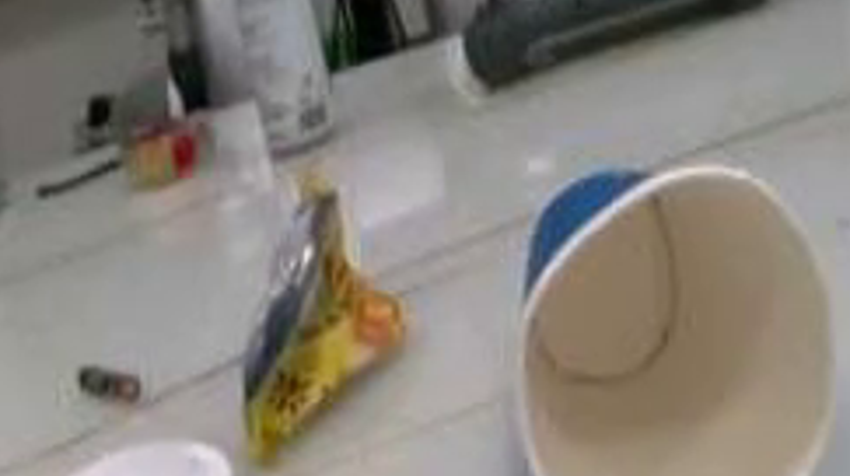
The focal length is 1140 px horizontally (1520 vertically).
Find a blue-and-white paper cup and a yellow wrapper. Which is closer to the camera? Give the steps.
Blue-and-white paper cup: at (676, 365), depth ≈ 33.8 cm
Yellow wrapper: at (327, 323), depth ≈ 50.4 cm
Comparison: 33.8 < 50.4
Closer to the camera: blue-and-white paper cup
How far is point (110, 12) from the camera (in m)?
2.70
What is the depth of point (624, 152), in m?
0.62
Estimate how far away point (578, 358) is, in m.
0.33
